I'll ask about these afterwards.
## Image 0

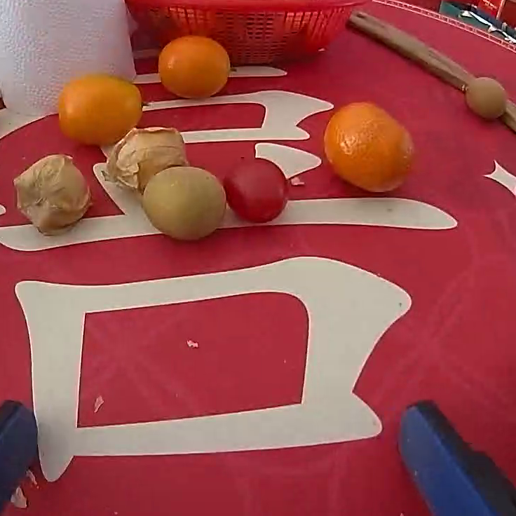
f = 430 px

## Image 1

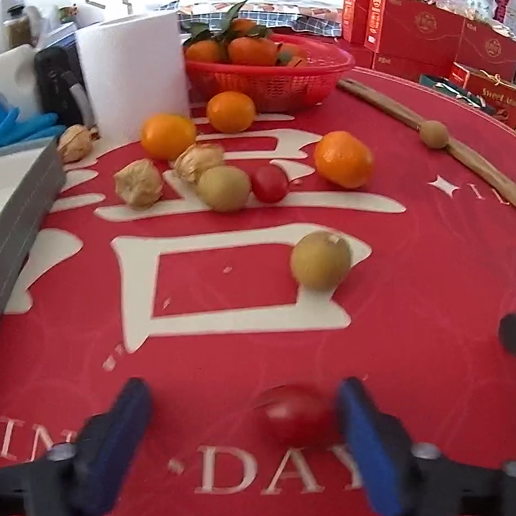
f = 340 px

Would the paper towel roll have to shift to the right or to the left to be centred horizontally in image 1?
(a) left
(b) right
b
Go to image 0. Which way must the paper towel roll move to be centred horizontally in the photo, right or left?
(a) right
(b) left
a
